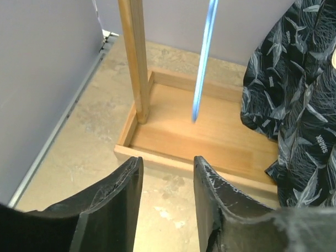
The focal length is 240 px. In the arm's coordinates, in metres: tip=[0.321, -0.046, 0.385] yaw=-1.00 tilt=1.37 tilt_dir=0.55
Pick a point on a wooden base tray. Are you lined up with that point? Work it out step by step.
Wooden base tray: at (202, 136)
Going straight down, the gripper lands at: (163, 230)
Gap right in the picture ≈ 0.085 m
Gap up in the picture ≈ 0.205 m
Picture right, in the arm's axes = (cos(yaw), sin(yaw)) = (cos(-1.00), sin(-1.00)) = (0.540, -0.841)
Picture up, in the arm's axes = (-sin(yaw), cos(yaw)) = (0.841, 0.540)
Move = gap right · picture right + gap up · picture up = 0.085 · (0.540, -0.841) + 0.205 · (0.841, 0.540) = (0.218, 0.039) m
Goal = tip + move = (0.321, -0.046) + (0.218, 0.039) = (0.539, -0.007) m
Distance to move = √(0.218² + 0.039²) = 0.221 m
Lined up (within 0.02 m)? 0.221 ≥ 0.02, so no
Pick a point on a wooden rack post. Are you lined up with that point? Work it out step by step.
Wooden rack post: at (132, 53)
Going straight down, the gripper lands at: (163, 230)
Gap right in the picture ≈ -0.057 m
Gap up in the picture ≈ 0.226 m
Picture right, in the arm's axes = (cos(yaw), sin(yaw)) = (cos(-1.00), sin(-1.00)) = (0.540, -0.841)
Picture up, in the arm's axes = (-sin(yaw), cos(yaw)) = (0.841, 0.540)
Move = gap right · picture right + gap up · picture up = -0.057 · (0.540, -0.841) + 0.226 · (0.841, 0.540) = (0.159, 0.170) m
Goal = tip + move = (0.321, -0.046) + (0.159, 0.170) = (0.480, 0.124) m
Distance to move = √(0.159² + 0.170²) = 0.233 m
Lined up (within 0.02 m)? 0.233 ≥ 0.02, so no
